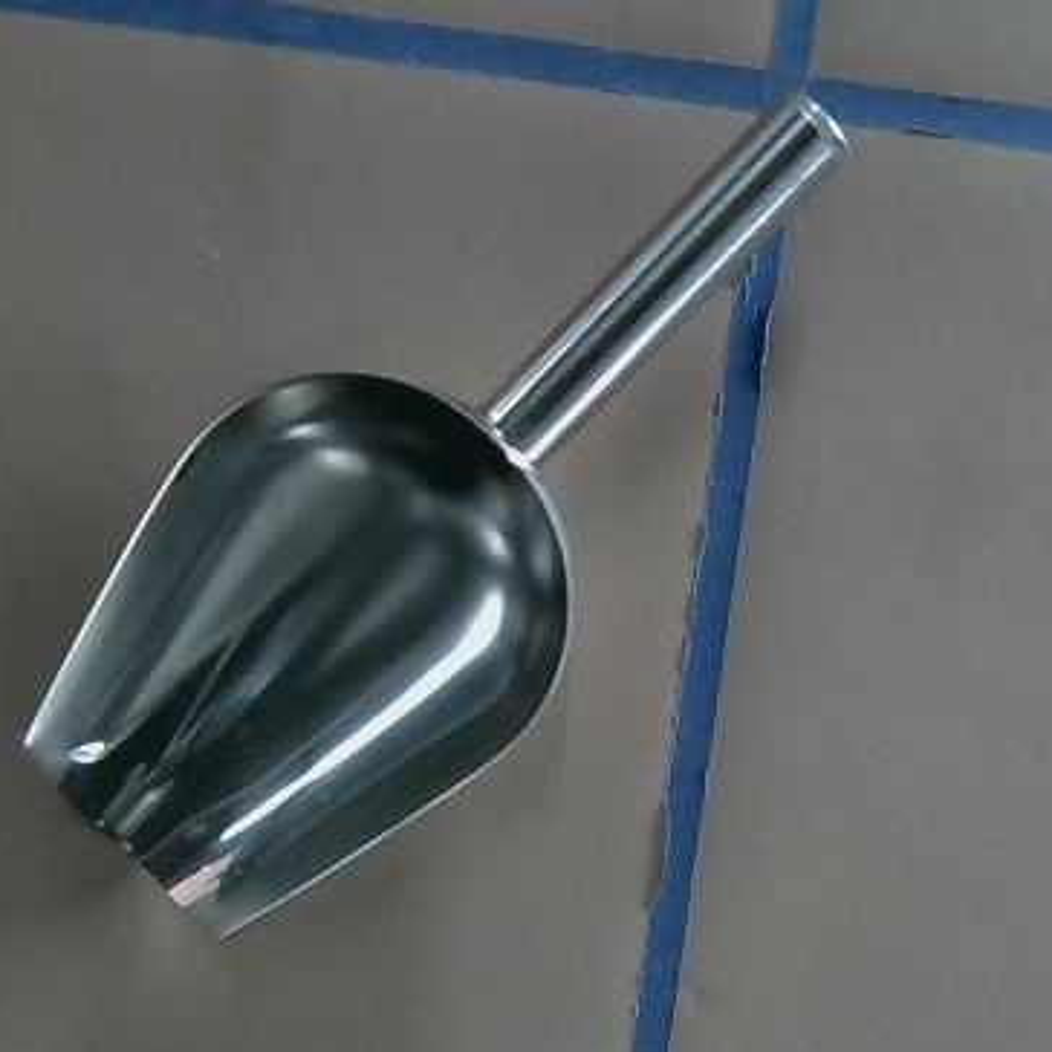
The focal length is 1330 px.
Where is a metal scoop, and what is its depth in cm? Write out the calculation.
Pixel: (316, 666)
Edge pixels: (110, 836), (829, 116)
Size in the image = √((829 - 110)² + (836 - 116)²) = 1018 px
True size ≈ 24.2 cm
Depth = focal length × true size / size in the image = 1330 × 24.2 / 1018 = 31.6 cm
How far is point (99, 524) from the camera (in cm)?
34.9
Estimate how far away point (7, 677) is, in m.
0.352
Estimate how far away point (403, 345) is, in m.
0.345
